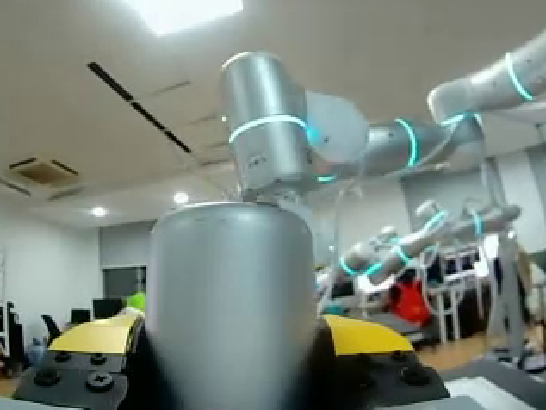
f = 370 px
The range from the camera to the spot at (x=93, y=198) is 15.0 feet.
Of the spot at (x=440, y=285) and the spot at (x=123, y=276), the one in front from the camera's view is the spot at (x=440, y=285).
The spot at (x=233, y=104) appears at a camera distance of 1.4 feet.
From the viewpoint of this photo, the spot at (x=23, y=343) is 12.9 feet away.
